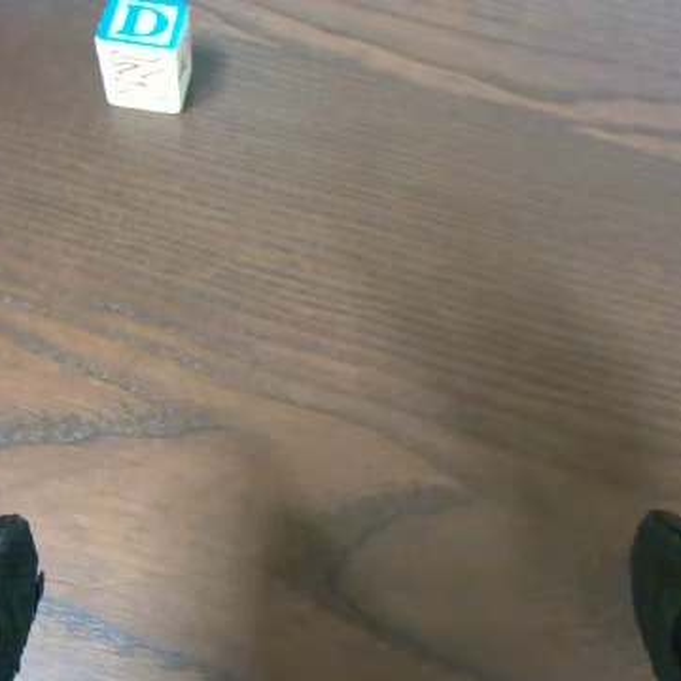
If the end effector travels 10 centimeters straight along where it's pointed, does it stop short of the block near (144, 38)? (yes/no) Yes.
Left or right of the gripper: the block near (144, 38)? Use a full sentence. Relative to my fingers, the block near (144, 38) is on my left.
